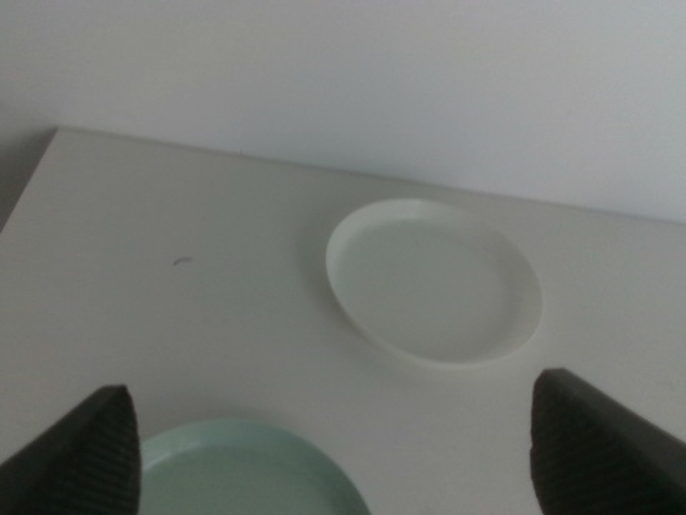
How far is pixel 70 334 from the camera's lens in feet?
1.589

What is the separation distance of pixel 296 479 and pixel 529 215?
0.396m

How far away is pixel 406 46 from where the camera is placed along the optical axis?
57.1cm

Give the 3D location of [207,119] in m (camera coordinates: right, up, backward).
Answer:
(-0.133, 0.136, -0.632)

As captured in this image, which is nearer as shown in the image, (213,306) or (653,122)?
(213,306)

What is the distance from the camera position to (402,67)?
23.05 inches

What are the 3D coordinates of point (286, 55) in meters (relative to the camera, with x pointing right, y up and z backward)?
(-0.051, 0.181, -0.580)

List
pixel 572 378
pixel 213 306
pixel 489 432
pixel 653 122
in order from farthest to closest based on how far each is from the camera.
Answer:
pixel 653 122
pixel 213 306
pixel 489 432
pixel 572 378

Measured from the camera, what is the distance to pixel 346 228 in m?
0.602

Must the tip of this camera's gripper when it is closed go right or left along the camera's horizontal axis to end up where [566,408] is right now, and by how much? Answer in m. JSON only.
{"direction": "right", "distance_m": 0.036}

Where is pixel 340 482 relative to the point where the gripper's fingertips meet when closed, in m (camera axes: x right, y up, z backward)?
(-0.001, -0.115, -0.302)

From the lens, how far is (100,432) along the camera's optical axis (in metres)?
0.098

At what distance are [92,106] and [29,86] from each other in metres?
0.059

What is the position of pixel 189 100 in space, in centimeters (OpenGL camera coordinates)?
(-14.7, 15.0, -61.6)

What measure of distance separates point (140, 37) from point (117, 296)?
0.233 m

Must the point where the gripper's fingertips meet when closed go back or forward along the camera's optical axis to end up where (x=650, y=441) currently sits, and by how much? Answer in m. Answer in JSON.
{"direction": "back", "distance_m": 0.030}

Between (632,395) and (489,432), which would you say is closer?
(489,432)

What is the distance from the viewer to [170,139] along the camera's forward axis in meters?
0.650

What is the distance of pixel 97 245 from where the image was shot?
0.550 metres

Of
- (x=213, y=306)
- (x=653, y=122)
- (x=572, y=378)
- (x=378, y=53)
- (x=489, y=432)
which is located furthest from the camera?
(x=653, y=122)

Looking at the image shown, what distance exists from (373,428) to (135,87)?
1.259 feet

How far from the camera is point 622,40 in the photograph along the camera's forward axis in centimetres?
56.2

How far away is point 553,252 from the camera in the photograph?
65.7cm

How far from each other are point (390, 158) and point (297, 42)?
0.153 m

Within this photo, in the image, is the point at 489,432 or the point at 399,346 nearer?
the point at 489,432

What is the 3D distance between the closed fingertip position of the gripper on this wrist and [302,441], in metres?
0.329

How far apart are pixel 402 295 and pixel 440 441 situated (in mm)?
138
